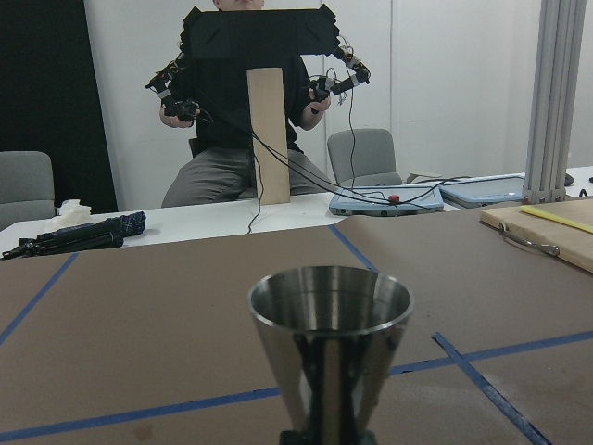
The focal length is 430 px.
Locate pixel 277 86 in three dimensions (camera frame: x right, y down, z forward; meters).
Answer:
(-0.056, -0.395, 1.231)

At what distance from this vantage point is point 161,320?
444 mm

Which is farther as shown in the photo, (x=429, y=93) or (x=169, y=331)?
(x=429, y=93)

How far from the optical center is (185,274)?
553 mm

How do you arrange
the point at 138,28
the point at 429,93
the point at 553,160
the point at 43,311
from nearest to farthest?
the point at 43,311, the point at 553,160, the point at 138,28, the point at 429,93

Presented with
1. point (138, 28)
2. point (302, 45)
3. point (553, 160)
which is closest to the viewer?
point (553, 160)

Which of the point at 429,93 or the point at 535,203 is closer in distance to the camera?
the point at 535,203

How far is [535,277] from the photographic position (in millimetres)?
490

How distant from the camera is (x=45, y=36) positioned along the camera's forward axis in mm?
2046

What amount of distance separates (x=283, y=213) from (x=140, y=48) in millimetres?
1567

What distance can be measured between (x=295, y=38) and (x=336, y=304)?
3.883 ft

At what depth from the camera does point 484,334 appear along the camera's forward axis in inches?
15.19

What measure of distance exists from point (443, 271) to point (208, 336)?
288 mm

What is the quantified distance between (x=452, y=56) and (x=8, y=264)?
8.773 ft

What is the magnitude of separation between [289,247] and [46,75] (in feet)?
6.68

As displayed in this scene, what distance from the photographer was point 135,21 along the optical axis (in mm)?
2200

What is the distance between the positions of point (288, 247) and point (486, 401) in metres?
0.37

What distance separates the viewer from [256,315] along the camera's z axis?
123 mm

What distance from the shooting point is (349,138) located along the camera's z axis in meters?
2.21

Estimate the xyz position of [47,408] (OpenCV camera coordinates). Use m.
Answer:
(-0.187, 0.138, 0.322)

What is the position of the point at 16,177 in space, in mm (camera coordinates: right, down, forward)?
(-1348, -227, 2062)

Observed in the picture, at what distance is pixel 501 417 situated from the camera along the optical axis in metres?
0.29

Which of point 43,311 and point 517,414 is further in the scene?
point 43,311
